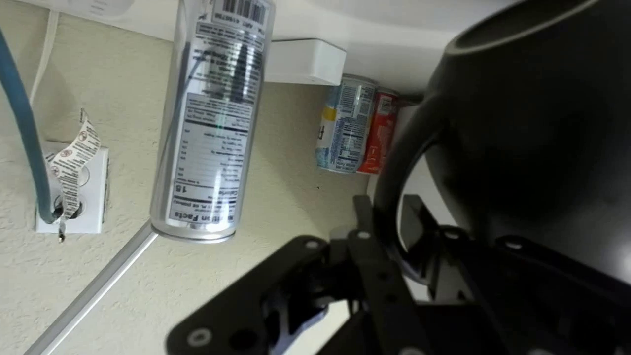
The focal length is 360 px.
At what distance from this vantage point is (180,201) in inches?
8.22

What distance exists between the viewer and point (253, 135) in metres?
0.231

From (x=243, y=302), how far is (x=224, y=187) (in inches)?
5.15

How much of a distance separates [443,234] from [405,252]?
0.023 meters

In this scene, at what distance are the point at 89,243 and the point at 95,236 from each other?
1.1 centimetres

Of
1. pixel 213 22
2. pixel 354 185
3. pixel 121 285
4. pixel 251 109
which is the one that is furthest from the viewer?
pixel 354 185

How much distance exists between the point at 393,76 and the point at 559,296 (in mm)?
337

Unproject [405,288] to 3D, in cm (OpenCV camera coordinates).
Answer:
(2.2, 2.8, 9.2)

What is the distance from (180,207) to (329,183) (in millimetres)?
390

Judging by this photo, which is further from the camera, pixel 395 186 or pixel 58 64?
pixel 58 64

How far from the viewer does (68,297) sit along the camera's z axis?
472 mm

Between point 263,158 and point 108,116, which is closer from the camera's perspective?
point 108,116

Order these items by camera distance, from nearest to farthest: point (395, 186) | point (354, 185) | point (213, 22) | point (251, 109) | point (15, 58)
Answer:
point (395, 186) → point (213, 22) → point (251, 109) → point (15, 58) → point (354, 185)

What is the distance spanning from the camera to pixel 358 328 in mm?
86

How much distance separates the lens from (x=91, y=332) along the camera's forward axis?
49.1 cm

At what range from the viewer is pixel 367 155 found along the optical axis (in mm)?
491

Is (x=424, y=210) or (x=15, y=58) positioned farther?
(x=15, y=58)

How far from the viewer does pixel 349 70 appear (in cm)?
42.1

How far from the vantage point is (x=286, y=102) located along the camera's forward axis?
533 mm

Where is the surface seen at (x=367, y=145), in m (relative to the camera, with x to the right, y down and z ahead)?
(0.066, -0.046, 0.487)

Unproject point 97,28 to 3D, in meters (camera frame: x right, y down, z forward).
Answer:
(-0.259, -0.176, 0.425)

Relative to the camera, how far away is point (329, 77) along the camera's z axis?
0.320 metres

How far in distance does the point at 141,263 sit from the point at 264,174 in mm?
208
